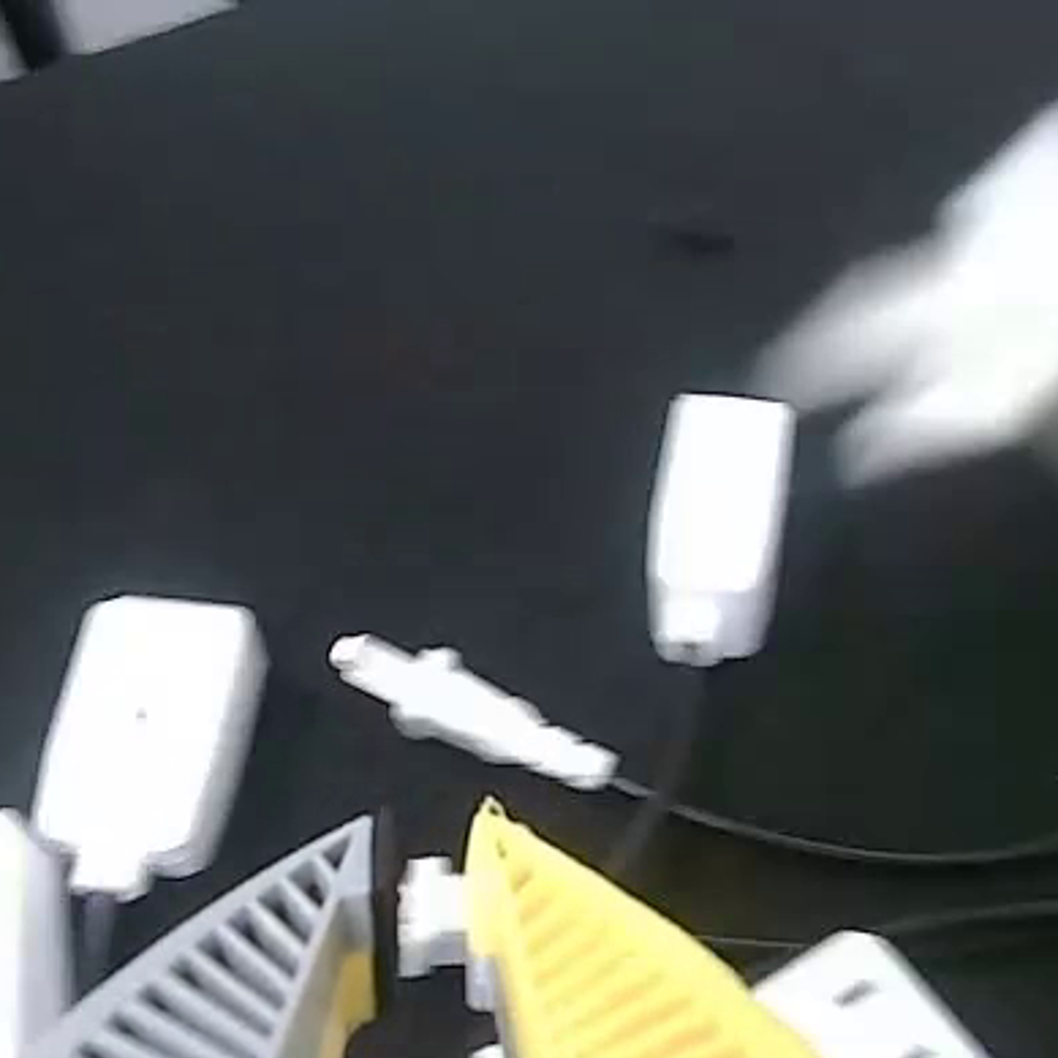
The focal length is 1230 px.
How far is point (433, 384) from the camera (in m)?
0.318
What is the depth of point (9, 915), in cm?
20.8
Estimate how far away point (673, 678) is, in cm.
26.1
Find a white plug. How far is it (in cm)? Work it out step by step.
Pixel: (719, 509)
Opposite edges: (697, 665), (734, 398)
Apparent span = √((734 − 697)² + (665 − 398)²) = 270 px
Actual span ≈ 5.9 cm
Distance from the camera = focal length × actual span / apparent span = 1230 × 5.9 / 270 = 26.9 cm
